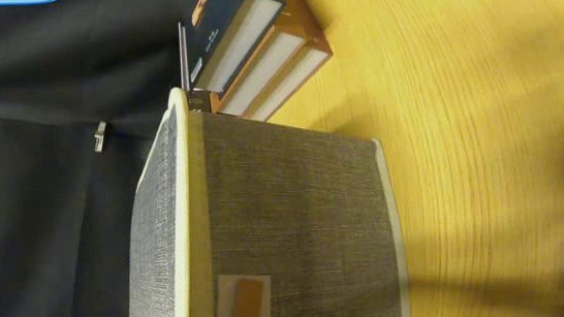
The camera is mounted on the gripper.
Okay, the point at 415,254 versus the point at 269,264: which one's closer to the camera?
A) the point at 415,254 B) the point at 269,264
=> B
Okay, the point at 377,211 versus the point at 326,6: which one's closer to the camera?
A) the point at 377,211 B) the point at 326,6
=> A
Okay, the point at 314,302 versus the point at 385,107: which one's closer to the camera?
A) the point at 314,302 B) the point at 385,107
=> A
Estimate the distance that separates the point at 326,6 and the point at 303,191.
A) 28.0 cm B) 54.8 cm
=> A
